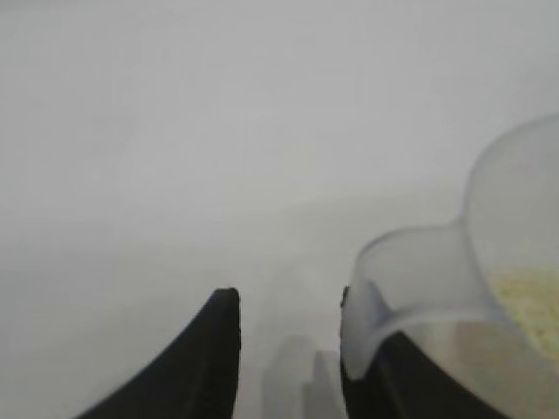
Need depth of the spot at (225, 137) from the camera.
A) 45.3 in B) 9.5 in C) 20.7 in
B)

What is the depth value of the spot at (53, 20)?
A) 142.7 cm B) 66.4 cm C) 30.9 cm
C)

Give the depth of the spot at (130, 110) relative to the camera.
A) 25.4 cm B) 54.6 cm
A)

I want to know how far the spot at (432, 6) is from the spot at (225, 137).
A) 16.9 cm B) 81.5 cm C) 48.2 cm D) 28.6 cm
A)

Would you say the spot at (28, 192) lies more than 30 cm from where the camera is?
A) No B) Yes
A)

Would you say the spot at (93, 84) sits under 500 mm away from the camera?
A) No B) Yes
B)

